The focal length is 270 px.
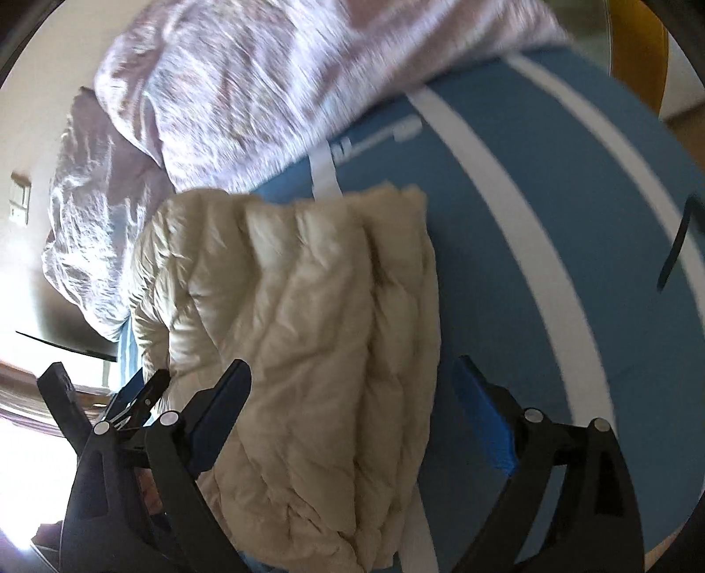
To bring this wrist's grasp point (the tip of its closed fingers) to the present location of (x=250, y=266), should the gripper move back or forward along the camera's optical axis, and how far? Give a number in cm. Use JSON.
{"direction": "forward", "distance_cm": 4.4}

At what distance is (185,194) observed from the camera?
6.82 inches

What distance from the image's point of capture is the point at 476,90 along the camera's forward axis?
197 mm

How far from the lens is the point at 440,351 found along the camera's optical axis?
0.534 ft

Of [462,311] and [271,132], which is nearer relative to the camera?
[462,311]

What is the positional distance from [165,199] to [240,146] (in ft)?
0.64

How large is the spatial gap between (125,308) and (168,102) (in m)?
0.51

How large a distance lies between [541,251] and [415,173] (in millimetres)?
120

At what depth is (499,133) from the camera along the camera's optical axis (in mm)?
177

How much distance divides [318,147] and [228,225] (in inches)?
6.95

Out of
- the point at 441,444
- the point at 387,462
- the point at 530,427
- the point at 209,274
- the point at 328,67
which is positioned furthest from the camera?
the point at 328,67

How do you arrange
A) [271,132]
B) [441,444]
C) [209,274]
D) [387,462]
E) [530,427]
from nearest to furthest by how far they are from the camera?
[530,427]
[387,462]
[441,444]
[209,274]
[271,132]

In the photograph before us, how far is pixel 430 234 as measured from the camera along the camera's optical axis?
0.19 metres

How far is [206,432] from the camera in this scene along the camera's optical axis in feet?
0.22

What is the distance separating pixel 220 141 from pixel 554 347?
376 mm

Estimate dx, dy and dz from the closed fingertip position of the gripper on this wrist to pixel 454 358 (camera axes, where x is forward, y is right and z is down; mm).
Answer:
(28, 63, 9)

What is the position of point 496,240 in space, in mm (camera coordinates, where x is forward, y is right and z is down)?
(162, 97, -31)

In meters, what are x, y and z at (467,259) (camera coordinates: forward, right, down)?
(0.169, 0.078, -0.018)

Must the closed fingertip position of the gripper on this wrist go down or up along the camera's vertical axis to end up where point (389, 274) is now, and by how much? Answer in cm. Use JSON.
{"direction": "up", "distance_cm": 4.3}

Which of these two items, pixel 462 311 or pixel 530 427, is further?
pixel 462 311

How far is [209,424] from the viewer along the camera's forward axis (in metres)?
0.07

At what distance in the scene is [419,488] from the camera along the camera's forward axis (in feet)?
0.46

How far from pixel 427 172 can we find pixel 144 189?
43.4cm

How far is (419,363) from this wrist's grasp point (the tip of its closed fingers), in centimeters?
4.2

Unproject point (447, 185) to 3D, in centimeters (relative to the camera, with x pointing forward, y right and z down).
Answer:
(19.1, 7.4, -7.8)

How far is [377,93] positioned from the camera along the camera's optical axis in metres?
0.23

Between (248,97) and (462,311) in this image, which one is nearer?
(462,311)
